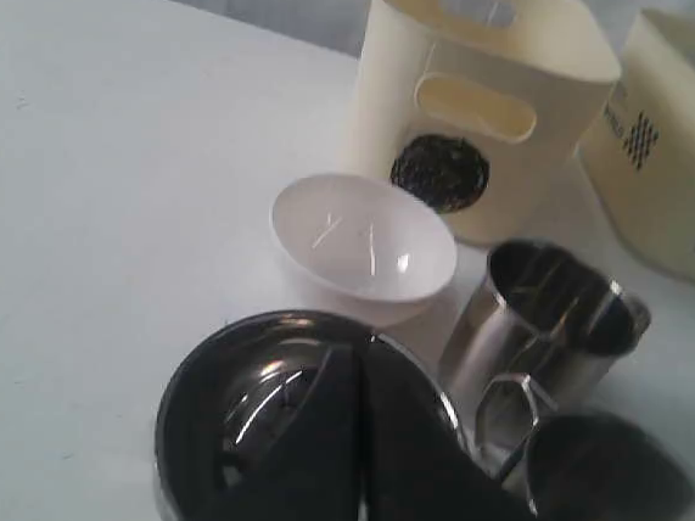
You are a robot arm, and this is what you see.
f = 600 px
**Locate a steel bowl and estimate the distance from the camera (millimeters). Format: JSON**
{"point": [229, 390], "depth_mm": 250}

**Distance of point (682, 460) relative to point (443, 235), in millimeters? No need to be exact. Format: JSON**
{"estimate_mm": 188}

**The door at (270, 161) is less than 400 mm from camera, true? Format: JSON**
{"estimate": null}

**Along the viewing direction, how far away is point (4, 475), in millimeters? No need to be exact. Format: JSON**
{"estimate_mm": 244}

